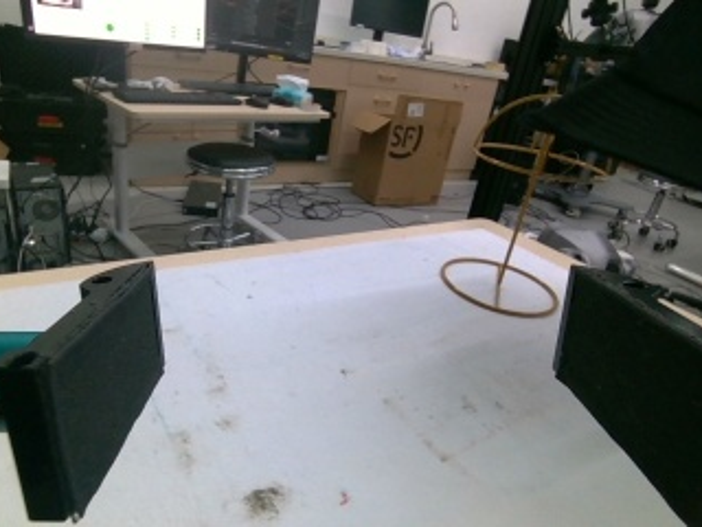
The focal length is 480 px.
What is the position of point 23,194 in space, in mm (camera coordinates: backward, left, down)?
(-1493, 1093, -231)

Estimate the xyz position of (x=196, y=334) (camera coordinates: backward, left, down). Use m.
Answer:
(-0.464, 0.155, 0.071)

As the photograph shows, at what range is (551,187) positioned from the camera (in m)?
3.849

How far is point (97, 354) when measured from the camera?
0.229ft

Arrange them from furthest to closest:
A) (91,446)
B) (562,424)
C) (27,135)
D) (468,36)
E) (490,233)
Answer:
(468,36) > (27,135) > (490,233) > (562,424) > (91,446)

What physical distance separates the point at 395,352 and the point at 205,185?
2.338 metres

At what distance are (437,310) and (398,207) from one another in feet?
8.499

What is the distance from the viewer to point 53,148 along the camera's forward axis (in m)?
2.473

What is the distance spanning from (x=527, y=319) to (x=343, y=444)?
1.104 feet

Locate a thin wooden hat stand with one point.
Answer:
(534, 178)

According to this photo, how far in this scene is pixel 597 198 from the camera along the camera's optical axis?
3940 mm

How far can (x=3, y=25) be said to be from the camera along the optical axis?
2.366 meters

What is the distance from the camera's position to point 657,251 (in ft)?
11.029

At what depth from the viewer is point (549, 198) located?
386.3cm

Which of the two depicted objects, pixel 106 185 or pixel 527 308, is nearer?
pixel 527 308

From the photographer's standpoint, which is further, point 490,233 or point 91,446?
point 490,233

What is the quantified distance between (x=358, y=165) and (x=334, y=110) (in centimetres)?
39.2

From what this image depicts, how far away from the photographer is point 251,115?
5.338ft
